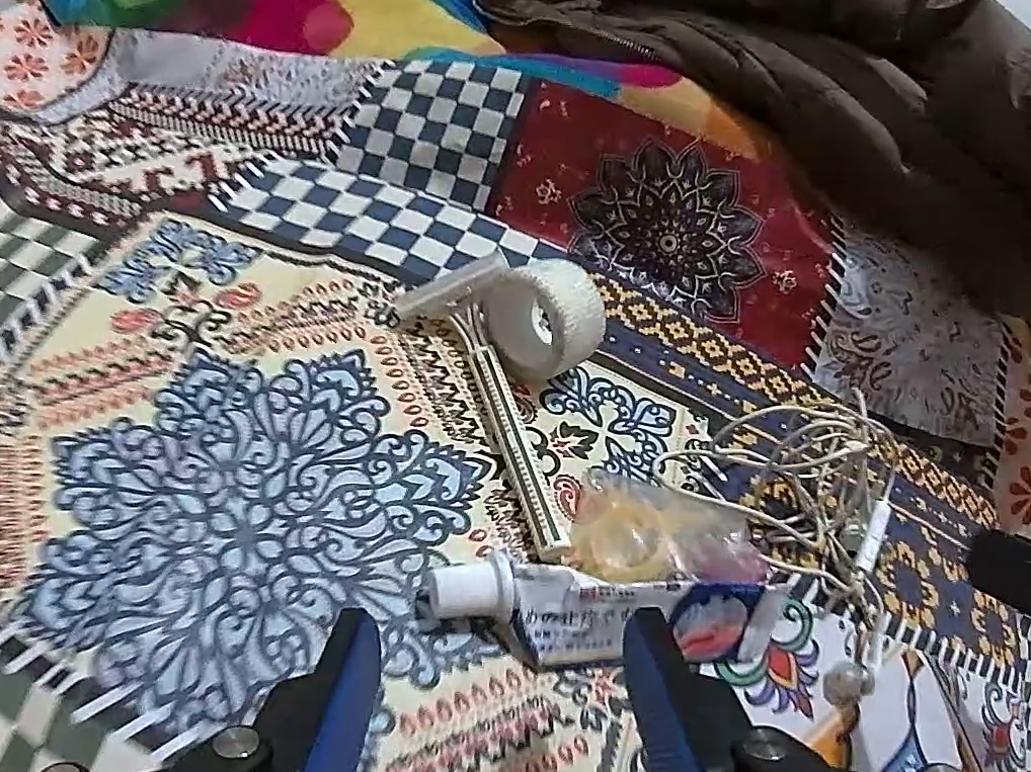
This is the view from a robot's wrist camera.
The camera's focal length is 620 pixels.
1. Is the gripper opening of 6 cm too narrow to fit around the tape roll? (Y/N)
N
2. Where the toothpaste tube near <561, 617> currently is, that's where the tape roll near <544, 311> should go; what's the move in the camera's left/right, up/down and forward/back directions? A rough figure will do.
Right: 0 cm / down: 9 cm / back: 3 cm
